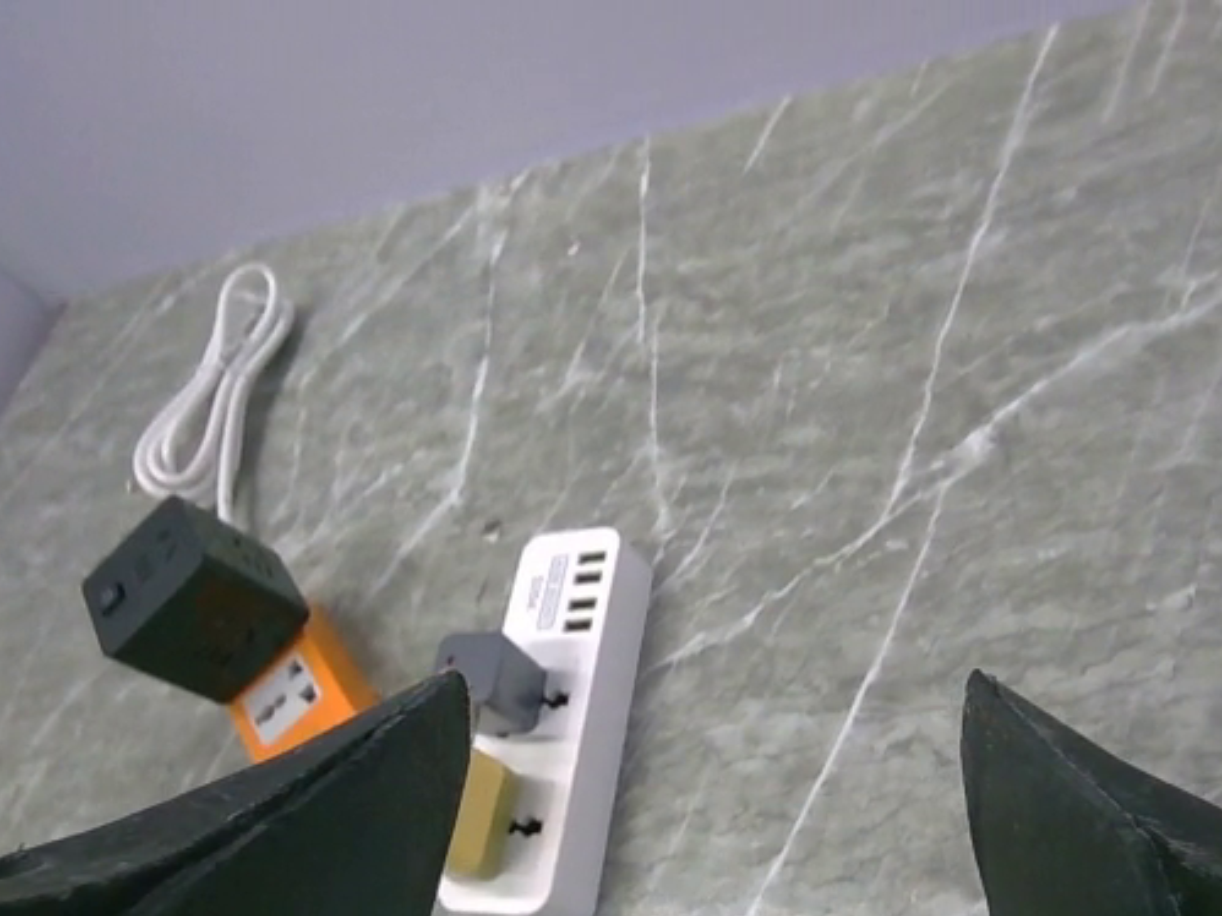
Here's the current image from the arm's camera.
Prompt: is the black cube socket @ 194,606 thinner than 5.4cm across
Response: no

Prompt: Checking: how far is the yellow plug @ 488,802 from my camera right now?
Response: Estimated at 33.7cm.

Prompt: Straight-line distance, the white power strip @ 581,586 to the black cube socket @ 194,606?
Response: My estimate is 16.3cm.

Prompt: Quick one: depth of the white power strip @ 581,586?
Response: Around 39.4cm.

